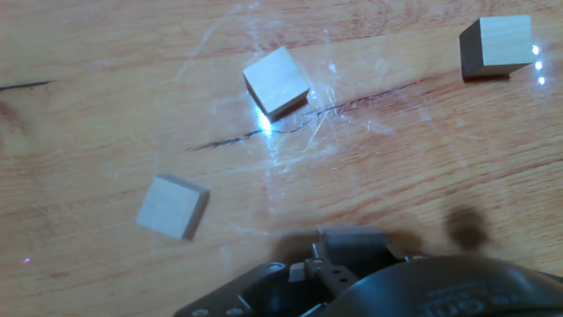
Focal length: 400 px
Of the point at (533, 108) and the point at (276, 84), the point at (276, 84) is higher.
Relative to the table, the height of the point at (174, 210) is 30 millimeters.
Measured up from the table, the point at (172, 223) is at 30 millimeters.
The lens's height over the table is 265 millimeters.
